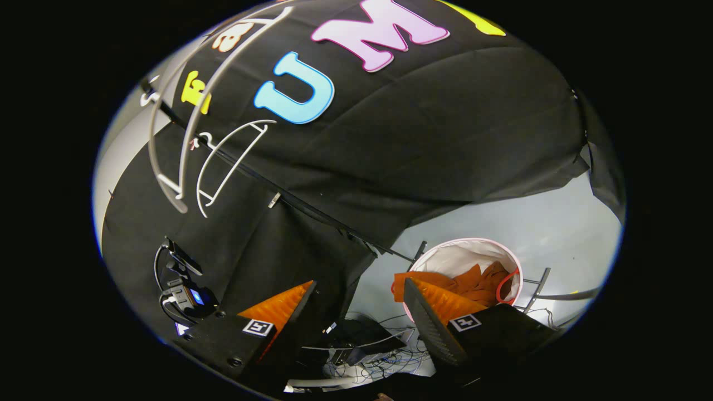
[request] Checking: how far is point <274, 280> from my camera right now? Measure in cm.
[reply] I'd say 91.6 centimeters.
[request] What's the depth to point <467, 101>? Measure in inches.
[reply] Estimated at 16.1 inches.
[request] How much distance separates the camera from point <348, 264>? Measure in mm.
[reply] It's roughly 1301 millimeters from the lens.
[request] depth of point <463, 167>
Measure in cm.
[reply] 67.7 centimeters from the camera.
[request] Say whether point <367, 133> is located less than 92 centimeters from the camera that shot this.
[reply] yes
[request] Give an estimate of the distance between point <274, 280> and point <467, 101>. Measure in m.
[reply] About 1.358 meters.
